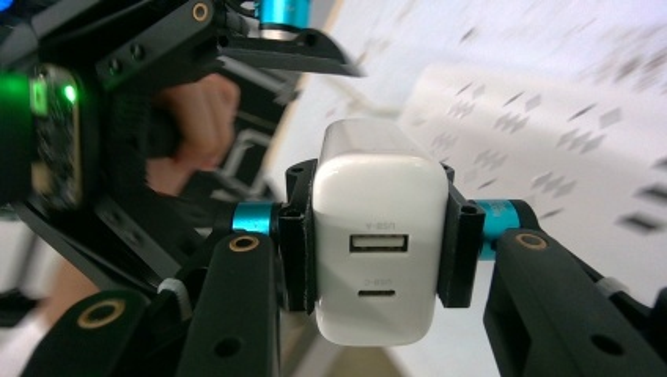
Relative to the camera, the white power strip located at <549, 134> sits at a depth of 184mm.
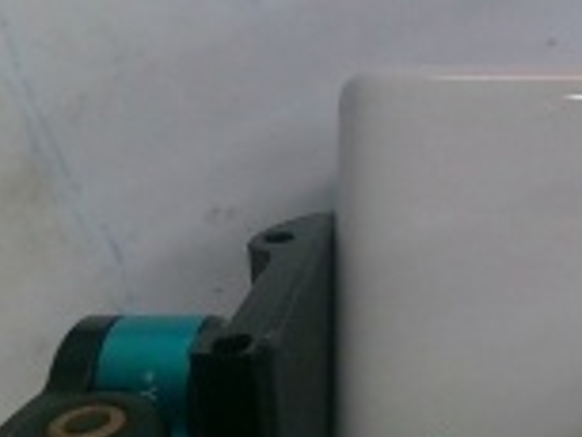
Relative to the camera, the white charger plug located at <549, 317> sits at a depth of 79mm.
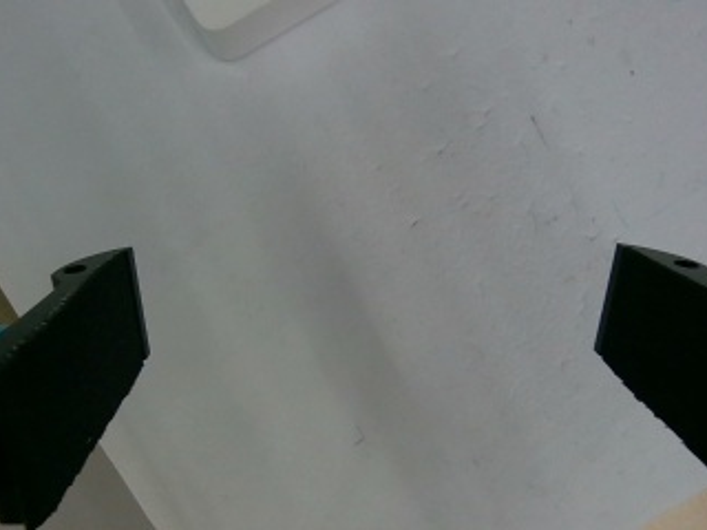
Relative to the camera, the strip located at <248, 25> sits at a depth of 184mm.
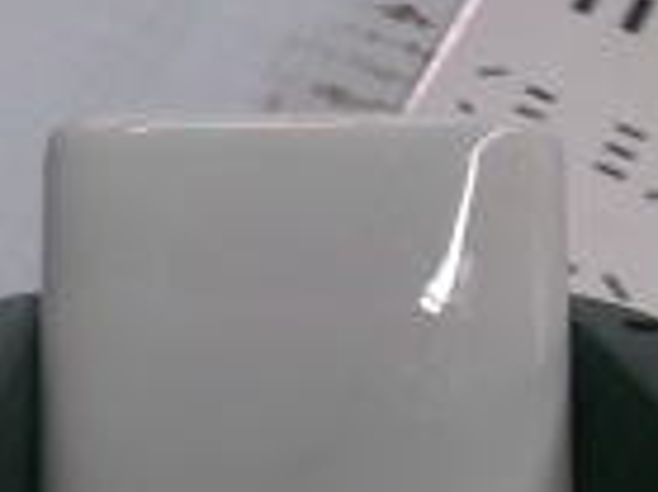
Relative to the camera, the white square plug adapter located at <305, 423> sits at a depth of 92mm.
